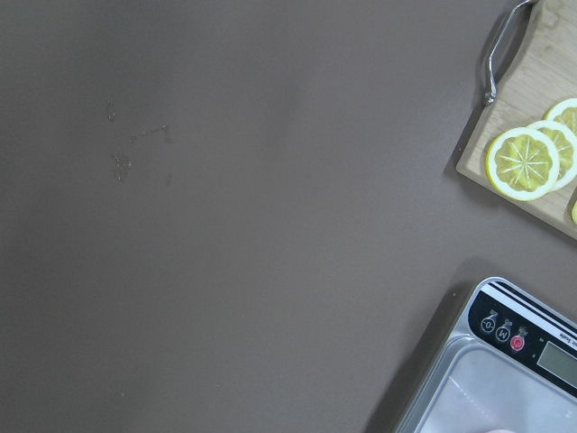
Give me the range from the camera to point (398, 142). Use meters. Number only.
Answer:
0.348
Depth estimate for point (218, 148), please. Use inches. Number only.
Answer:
13.0
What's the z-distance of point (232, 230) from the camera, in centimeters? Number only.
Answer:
33.0
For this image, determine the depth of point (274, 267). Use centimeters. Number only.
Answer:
33.3
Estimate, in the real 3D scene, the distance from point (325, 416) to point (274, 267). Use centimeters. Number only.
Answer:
12.6
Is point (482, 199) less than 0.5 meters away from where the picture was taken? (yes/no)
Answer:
yes
